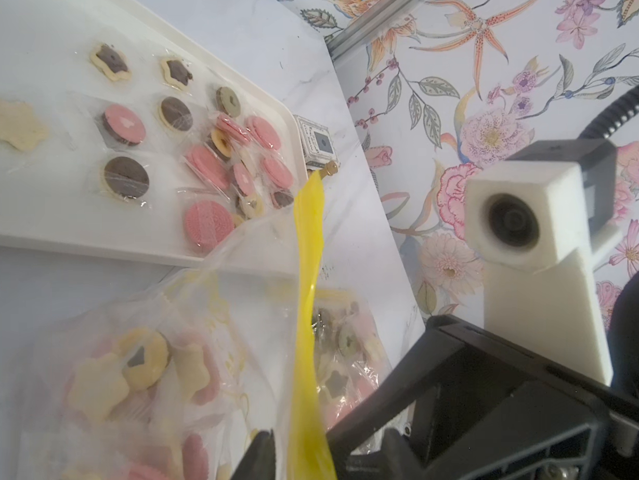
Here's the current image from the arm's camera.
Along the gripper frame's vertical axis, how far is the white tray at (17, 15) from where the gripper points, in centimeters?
The gripper's vertical error to the white tray at (17, 15), expressed in its own frame, is 11.5 cm up.
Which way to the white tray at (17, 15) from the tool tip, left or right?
The side of the gripper that the white tray at (17, 15) is on is the left.
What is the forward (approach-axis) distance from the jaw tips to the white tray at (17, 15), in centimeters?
In the gripper's forward direction, the gap from the tips to the white tray at (17, 15) measures 22.0 cm.
